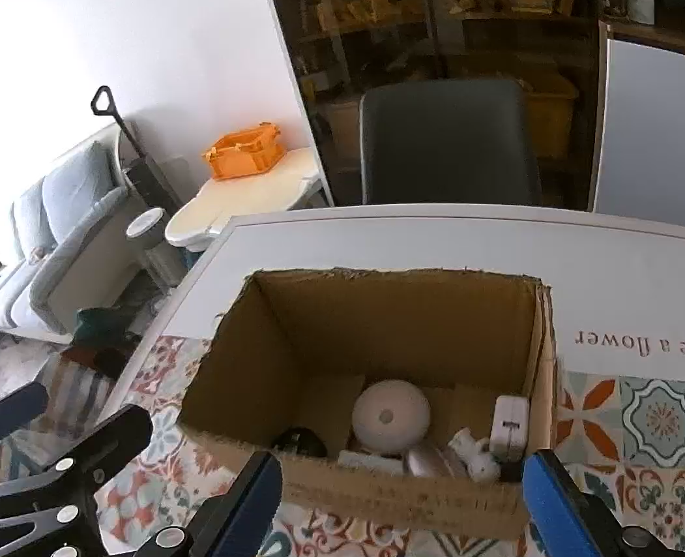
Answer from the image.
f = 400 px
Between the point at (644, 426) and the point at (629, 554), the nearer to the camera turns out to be the point at (629, 554).
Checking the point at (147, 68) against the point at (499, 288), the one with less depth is the point at (499, 288).
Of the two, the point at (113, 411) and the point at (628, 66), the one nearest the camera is the point at (113, 411).
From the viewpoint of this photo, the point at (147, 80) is 1.63m away.
